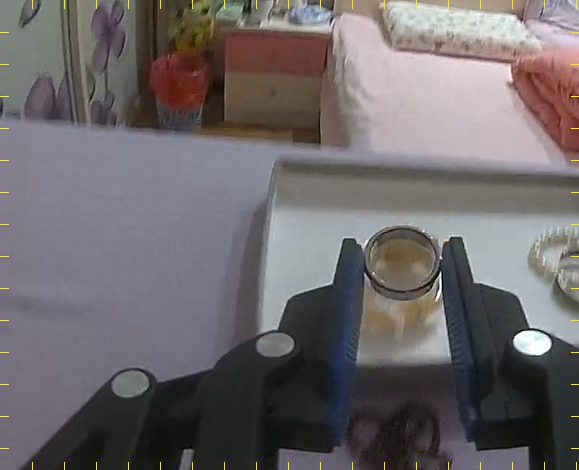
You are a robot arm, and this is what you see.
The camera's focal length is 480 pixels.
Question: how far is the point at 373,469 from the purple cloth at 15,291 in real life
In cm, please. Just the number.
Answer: 27

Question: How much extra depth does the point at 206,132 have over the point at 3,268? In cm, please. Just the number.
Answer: 171

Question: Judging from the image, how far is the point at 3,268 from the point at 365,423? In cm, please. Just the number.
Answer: 28

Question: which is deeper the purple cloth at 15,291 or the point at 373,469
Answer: purple cloth at 15,291

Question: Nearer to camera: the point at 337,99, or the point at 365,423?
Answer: point at 365,423

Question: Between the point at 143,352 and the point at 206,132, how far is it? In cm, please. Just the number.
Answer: 184

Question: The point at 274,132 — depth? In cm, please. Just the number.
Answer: 207

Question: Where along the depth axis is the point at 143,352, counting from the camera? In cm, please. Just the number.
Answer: 29

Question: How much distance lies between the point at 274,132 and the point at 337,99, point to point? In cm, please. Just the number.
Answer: 60

